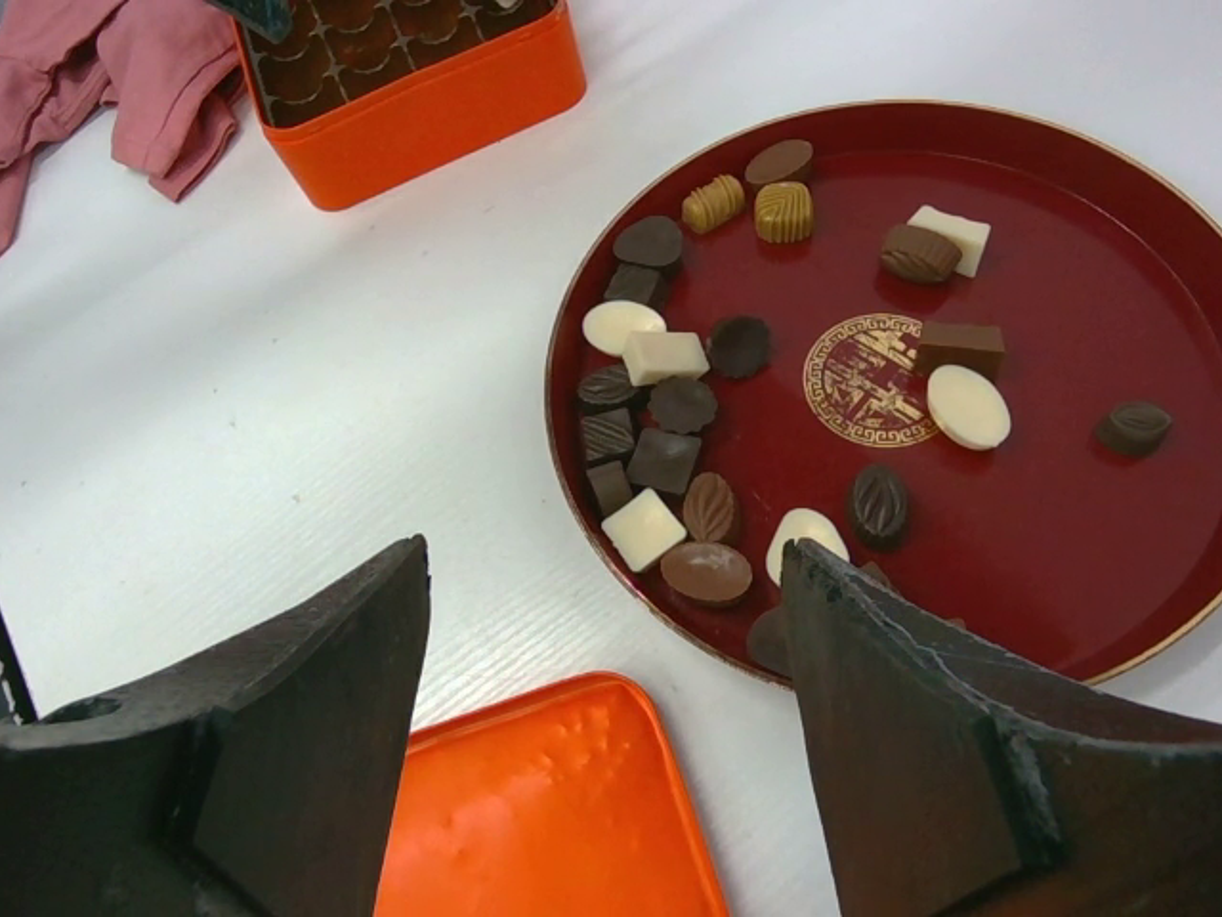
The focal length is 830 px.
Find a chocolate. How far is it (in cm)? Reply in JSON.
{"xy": [667, 453], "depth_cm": 35.4}
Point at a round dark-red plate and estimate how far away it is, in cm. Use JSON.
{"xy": [1077, 545], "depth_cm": 32.3}
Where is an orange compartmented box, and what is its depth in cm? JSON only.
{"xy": [398, 81], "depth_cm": 43.9}
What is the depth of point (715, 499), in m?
0.344
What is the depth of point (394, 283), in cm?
45.6
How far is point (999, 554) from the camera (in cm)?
32.7
